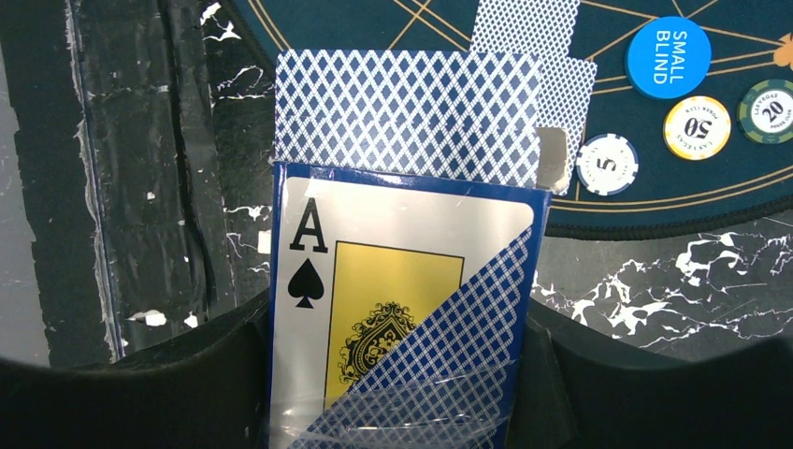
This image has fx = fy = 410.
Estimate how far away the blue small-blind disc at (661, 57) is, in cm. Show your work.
True size ≈ 5.1 cm
Opposite edges: (626, 57), (711, 57)
Size in the image = 711 − 626 = 85 px
Depth = focal length × true size ÷ size in the image = 410 × 5.1 ÷ 85 = 24.6 cm
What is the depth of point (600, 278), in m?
0.27
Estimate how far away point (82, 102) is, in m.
0.29
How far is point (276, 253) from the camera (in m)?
0.10
